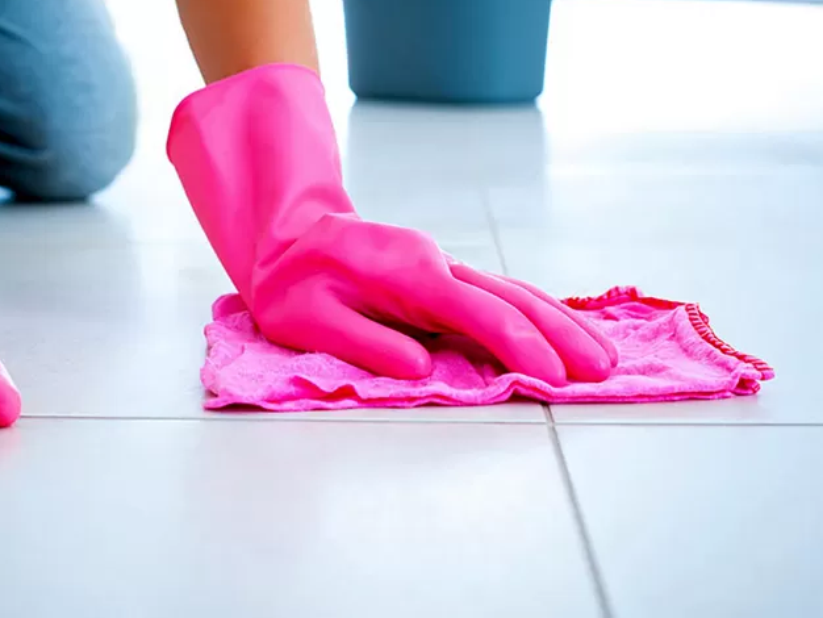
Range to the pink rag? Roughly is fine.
Its depth is about 99 centimetres.
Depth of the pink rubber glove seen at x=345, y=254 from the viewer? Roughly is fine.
Roughly 101 centimetres from the viewpoint.
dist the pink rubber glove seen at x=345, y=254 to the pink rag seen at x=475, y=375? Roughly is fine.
My estimate is 9 centimetres.
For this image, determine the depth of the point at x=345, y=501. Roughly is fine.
86 centimetres.
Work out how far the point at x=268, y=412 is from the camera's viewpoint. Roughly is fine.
The depth is 97 centimetres.
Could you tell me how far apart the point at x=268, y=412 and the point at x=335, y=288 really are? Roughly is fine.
Around 9 centimetres.
